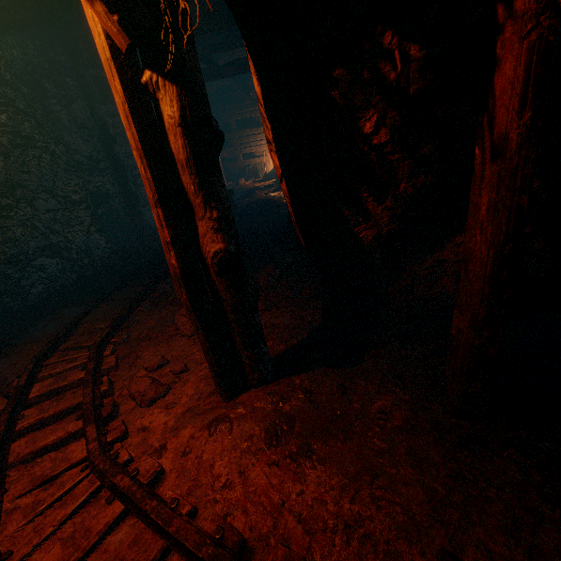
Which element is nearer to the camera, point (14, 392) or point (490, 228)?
point (490, 228)

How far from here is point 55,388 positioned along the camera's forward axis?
3.20 metres

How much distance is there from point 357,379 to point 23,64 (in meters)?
8.39

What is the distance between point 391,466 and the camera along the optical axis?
6.56 feet

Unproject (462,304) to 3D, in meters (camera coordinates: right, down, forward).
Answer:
(1.15, 0.15, 1.92)

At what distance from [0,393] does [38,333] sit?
1.14 m

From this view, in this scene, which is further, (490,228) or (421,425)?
(421,425)

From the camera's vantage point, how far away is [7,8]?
182 inches

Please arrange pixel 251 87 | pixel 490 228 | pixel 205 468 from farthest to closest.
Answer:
pixel 251 87
pixel 205 468
pixel 490 228

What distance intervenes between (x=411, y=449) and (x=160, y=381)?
2.42 m

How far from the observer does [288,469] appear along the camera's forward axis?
2.14 metres

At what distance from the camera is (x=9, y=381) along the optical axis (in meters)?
3.64

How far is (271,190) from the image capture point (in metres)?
12.0

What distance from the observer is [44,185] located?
5831 millimetres

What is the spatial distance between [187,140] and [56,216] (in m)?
5.87

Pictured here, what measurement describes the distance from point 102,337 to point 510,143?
426 cm

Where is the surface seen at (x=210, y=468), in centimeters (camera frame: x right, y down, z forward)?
(-52, 139, 222)

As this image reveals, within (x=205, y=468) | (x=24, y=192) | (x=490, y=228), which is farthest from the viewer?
(x=24, y=192)

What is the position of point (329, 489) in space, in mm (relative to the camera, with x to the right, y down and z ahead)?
(312, 1343, 1947)

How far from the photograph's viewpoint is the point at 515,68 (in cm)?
126

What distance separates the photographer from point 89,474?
226 cm

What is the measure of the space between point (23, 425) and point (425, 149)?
13.4ft

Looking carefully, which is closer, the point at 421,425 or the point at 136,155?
the point at 136,155
